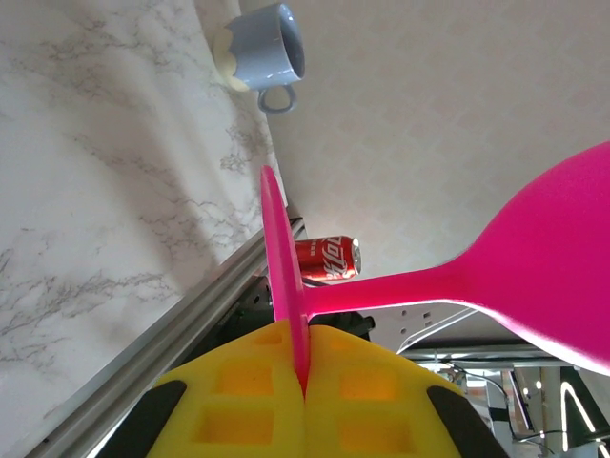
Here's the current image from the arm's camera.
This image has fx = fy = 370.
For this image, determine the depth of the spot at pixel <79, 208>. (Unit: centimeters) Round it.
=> 26 cm
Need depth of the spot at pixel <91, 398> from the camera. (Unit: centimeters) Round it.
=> 26 cm
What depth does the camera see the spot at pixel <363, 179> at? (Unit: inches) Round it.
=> 25 in
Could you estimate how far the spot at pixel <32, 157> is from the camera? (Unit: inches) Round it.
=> 9 in
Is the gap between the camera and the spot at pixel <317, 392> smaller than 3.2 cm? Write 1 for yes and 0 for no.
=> 0
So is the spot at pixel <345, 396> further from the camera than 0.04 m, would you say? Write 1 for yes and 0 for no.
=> 1
